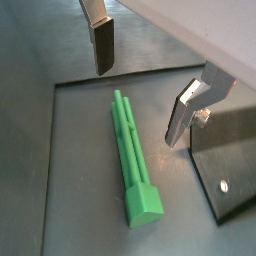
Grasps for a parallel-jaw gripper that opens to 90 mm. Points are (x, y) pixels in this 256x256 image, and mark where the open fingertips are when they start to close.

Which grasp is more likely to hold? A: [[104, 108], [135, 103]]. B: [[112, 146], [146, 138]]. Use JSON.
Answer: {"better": "B", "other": "off_balance"}

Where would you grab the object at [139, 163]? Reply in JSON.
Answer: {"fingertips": [[115, 155], [146, 147]]}

